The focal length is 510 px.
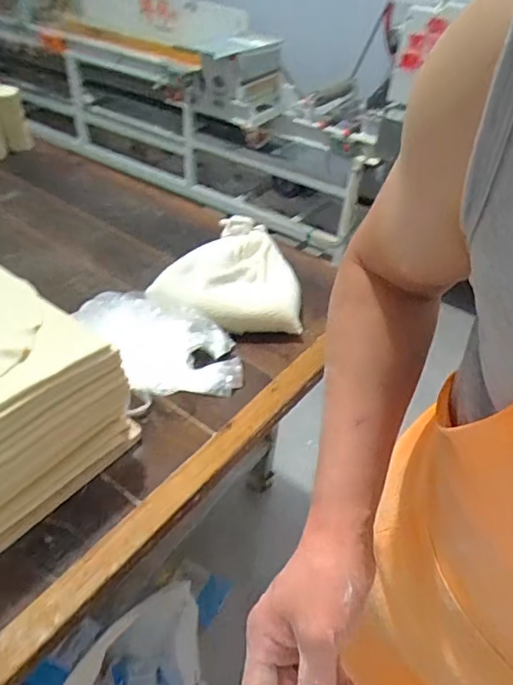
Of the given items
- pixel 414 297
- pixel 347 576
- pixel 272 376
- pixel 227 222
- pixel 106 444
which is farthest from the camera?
pixel 227 222

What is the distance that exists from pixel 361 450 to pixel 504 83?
0.878 ft

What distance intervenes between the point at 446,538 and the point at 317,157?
240.3cm

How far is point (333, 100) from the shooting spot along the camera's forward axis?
8.005ft

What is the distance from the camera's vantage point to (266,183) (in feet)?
9.19

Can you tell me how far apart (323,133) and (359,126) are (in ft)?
1.08

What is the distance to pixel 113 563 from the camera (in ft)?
1.85

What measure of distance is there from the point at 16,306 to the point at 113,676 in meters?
0.81

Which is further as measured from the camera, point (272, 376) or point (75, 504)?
point (272, 376)

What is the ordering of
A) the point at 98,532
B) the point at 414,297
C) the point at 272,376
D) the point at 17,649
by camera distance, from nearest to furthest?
the point at 414,297 → the point at 17,649 → the point at 98,532 → the point at 272,376

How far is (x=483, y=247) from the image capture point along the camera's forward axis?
24.1 cm

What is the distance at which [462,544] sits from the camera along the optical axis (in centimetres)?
39.6

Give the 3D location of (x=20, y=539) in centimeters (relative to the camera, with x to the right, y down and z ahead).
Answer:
(-27.1, 22.5, 58.9)

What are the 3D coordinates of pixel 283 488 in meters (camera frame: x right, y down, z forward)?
(0.080, 0.437, 1.542)

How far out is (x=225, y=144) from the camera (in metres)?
2.40

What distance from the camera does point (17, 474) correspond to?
572 mm

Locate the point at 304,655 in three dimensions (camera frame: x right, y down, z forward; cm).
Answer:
(3.1, 20.1, 33.0)

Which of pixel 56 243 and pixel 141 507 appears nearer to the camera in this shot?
pixel 141 507

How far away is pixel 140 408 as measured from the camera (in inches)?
28.92

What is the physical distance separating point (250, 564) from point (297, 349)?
87.9 cm

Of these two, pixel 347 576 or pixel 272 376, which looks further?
pixel 272 376

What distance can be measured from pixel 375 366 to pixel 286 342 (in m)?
0.47

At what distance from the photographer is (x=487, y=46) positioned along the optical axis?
25.3cm
